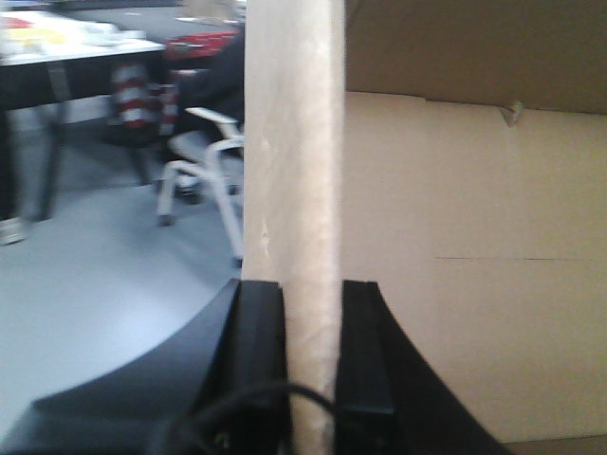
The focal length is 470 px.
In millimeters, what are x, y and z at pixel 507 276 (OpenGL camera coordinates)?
(162, -54, -355)

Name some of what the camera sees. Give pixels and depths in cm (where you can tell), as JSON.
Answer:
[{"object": "desk", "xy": [77, 48]}, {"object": "white office chair", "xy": [204, 160]}, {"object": "box wall", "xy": [293, 141], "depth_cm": 11.2}]

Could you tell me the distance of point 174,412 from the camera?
6.1 centimetres

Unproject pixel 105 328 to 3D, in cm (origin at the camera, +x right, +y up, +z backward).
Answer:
(-60.9, -40.3, -153.6)

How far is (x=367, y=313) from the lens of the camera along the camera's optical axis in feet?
0.32

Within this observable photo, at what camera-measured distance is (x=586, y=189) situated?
0.40m

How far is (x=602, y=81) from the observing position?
0.37 m

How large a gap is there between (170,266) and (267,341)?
1.82 m

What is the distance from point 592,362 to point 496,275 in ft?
0.35

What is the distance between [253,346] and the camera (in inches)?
3.48

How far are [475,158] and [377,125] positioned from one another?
80 mm

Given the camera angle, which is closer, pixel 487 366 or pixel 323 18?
pixel 323 18

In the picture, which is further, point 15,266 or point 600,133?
point 15,266

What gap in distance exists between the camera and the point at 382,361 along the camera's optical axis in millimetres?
83

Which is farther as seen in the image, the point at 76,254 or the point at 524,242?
the point at 76,254

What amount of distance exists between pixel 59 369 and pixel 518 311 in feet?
4.64

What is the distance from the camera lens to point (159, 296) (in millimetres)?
1701

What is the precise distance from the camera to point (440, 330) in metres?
0.35
